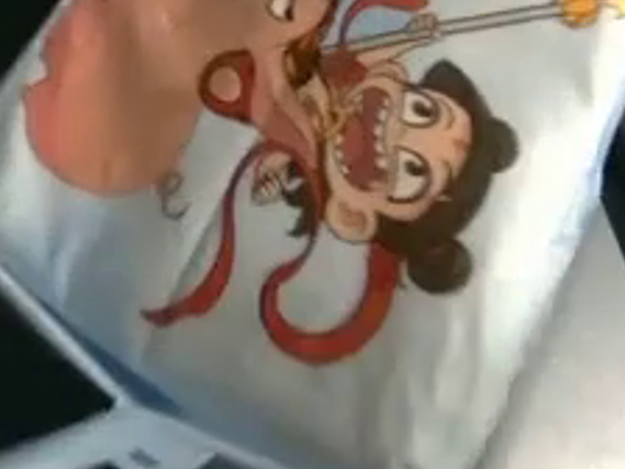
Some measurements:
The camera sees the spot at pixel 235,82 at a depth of 0.12 m.
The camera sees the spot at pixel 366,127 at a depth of 0.11 m.
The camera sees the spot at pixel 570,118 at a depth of 0.11 m.
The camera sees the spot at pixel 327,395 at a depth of 0.11 m.
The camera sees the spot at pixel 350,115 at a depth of 0.11 m.
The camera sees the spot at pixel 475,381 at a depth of 0.11 m.
